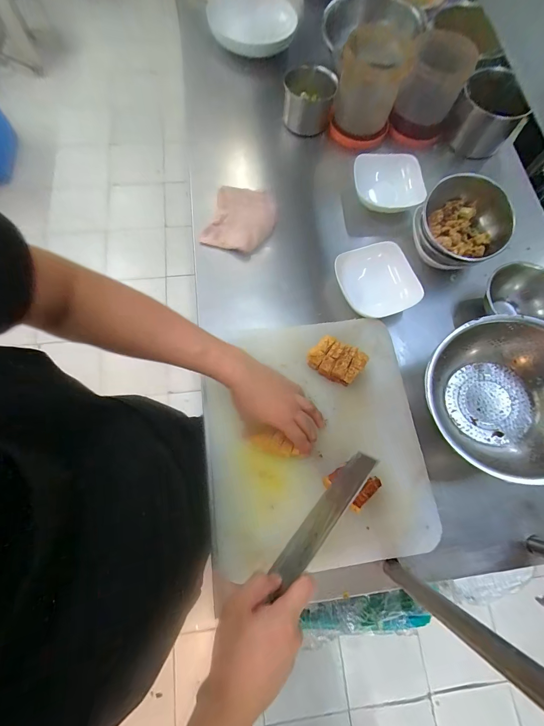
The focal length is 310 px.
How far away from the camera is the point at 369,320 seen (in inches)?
23.39

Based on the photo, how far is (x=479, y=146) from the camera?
0.748m

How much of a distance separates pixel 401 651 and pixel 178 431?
4.532 ft

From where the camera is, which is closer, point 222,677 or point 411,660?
point 222,677

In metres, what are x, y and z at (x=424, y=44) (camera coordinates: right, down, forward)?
(0.333, -0.693, 0.678)

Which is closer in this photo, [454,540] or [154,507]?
[154,507]

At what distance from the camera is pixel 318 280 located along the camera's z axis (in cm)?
64.5

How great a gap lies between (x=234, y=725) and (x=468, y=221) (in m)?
0.807

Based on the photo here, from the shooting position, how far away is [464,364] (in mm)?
549

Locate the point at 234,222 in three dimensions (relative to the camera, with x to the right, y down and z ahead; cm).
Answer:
(-7.8, -29.0, 64.3)

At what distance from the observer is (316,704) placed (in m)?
1.125

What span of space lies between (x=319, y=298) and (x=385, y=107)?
19.31 inches

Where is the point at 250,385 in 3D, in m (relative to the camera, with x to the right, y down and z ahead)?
(-0.029, 0.030, 0.420)

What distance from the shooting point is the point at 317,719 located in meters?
1.091

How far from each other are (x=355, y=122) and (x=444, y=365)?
0.618m

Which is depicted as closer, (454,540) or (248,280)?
(454,540)

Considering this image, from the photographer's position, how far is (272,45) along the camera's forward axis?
2.646 feet

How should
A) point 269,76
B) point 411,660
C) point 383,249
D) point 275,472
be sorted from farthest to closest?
point 411,660, point 269,76, point 383,249, point 275,472

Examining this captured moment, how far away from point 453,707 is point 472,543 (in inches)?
50.99

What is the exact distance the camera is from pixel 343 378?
50.9 cm

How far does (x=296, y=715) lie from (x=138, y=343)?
149.9 centimetres

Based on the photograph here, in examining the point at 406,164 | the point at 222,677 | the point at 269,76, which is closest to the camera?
the point at 222,677

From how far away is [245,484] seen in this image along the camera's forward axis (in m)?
0.495
